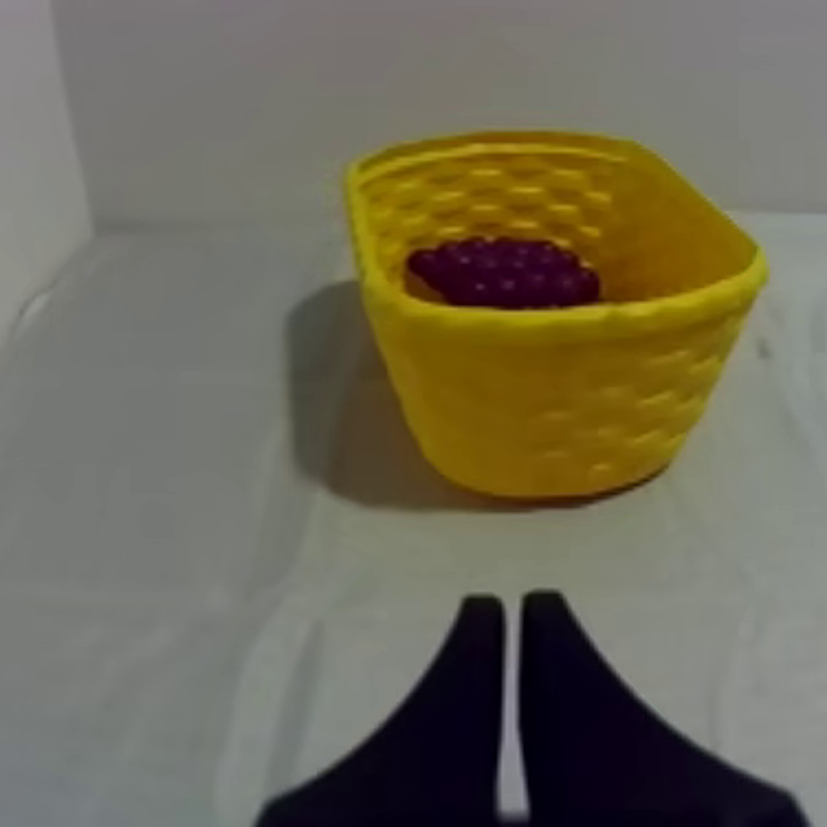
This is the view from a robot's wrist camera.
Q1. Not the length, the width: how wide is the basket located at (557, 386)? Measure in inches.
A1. 7.0in

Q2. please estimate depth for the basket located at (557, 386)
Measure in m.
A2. 0.362m

